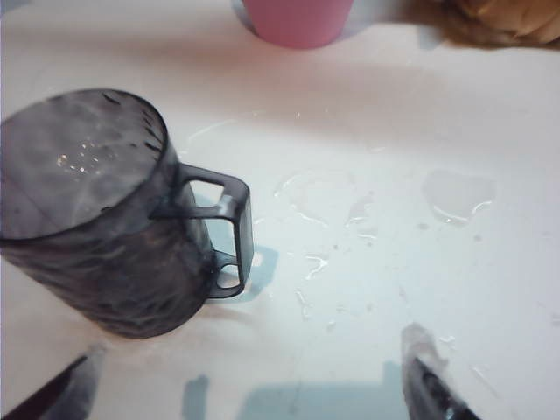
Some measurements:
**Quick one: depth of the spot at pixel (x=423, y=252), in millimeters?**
Approx. 217 millimeters

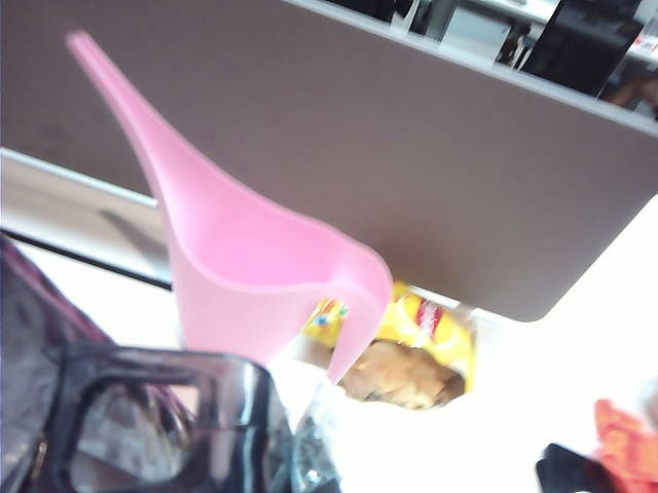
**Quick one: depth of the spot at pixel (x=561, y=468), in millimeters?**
Approx. 543 millimeters

